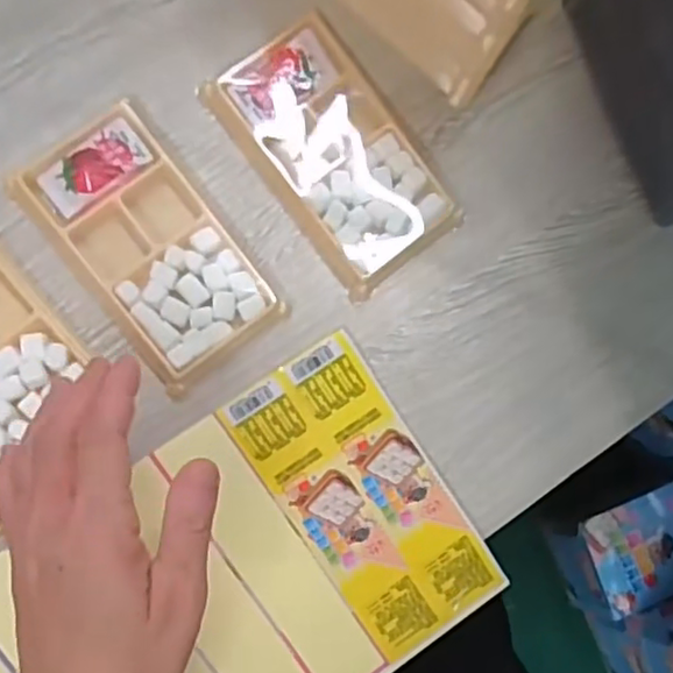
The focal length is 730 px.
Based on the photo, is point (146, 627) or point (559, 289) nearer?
point (146, 627)

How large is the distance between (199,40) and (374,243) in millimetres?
143

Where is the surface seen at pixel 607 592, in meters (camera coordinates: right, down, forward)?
(0.371, 0.349, 0.922)

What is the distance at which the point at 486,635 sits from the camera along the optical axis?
0.498m

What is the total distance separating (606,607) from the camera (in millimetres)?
932

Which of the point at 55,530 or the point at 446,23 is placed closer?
the point at 55,530

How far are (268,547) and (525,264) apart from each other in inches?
8.72

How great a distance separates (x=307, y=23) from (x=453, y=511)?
0.901ft

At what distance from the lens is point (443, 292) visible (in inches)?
17.17

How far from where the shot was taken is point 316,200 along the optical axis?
0.424m

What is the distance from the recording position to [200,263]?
40.8 centimetres

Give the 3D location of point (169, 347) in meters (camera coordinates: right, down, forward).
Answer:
(-0.086, 0.011, 0.395)

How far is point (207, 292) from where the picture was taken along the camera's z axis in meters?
0.406

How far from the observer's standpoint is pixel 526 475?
417 mm

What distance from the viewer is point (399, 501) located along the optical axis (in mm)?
400

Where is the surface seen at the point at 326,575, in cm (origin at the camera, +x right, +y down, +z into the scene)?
(-0.5, 13.4, 38.5)

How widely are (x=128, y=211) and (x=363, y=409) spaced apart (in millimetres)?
159

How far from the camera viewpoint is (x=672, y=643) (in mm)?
788

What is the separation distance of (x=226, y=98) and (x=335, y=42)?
68 mm

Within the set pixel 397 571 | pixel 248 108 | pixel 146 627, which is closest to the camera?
pixel 146 627

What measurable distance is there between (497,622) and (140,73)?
0.411m

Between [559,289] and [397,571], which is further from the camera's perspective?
[559,289]

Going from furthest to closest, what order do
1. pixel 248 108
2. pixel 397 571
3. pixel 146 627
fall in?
pixel 248 108, pixel 397 571, pixel 146 627
